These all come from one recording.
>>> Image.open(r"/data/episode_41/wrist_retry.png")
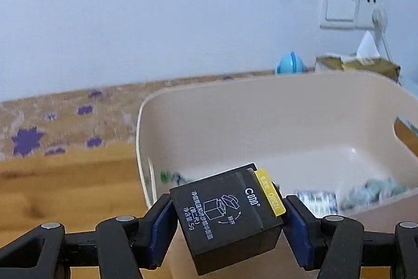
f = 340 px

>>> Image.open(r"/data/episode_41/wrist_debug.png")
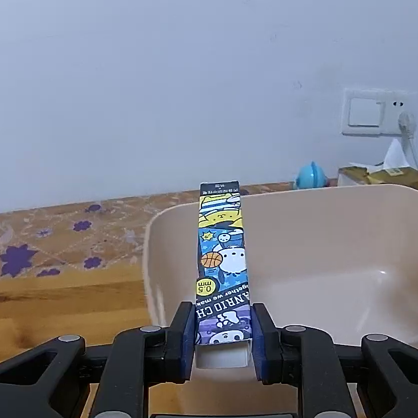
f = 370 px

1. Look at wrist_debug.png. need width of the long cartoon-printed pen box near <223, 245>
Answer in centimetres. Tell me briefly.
That'd be about 2.1cm.
